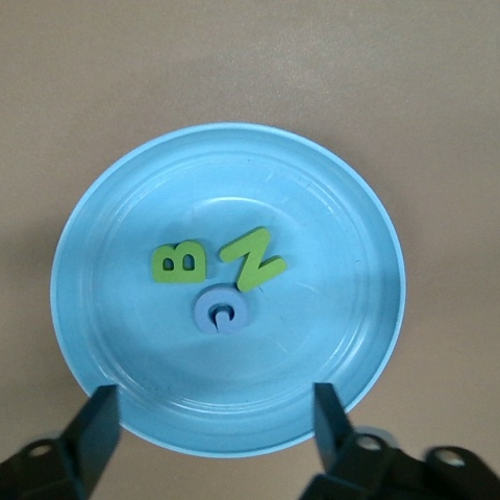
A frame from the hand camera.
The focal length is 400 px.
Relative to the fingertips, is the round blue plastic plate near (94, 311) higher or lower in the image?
The round blue plastic plate near (94, 311) is higher in the image.
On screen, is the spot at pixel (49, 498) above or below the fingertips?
The spot at pixel (49, 498) appears below the fingertips in the photo.
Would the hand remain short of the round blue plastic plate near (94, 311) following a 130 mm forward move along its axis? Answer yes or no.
no
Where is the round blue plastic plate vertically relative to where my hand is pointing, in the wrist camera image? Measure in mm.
Shift 16 mm up to line up.
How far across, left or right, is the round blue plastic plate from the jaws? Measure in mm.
Looks like 74 mm to the left.
